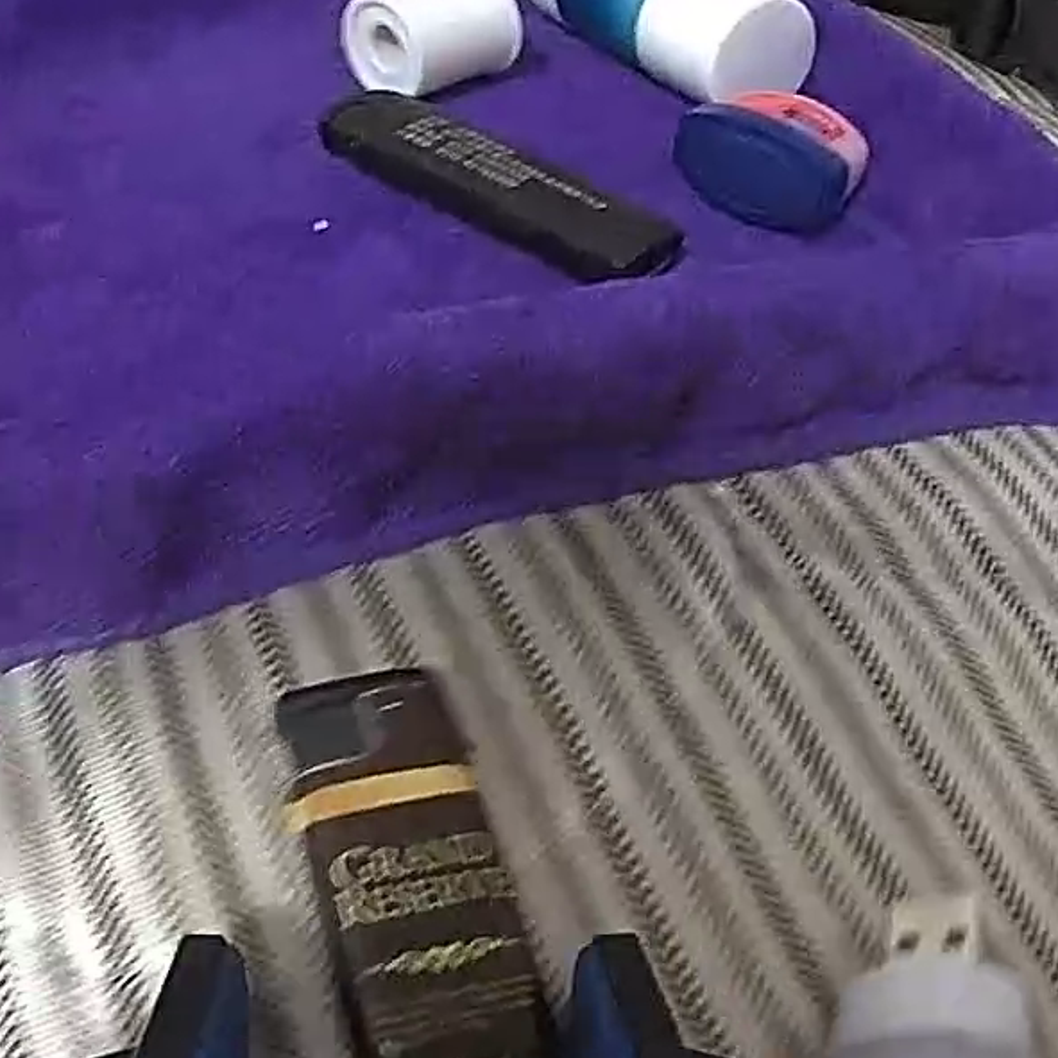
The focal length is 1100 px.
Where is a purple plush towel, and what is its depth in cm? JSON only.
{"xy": [154, 414], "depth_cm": 12.7}
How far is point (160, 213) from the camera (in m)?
0.208
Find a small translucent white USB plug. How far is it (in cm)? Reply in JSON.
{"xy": [933, 1040], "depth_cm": 10.0}
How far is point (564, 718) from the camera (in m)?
0.146
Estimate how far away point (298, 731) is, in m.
0.136
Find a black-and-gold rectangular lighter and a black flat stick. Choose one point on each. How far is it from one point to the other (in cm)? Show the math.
Black-and-gold rectangular lighter: pixel (423, 861), depth: about 12.3 cm
Black flat stick: pixel (503, 185), depth: about 19.3 cm
Difference across the image: about 11.6 cm
Depth difference = 19.3 - 12.3 = 7.0 cm
Total distance = sqrt(difference across the image^2 + depth difference^2) = sqrt(11.6^2 + 7.0^2) = 13.5 cm
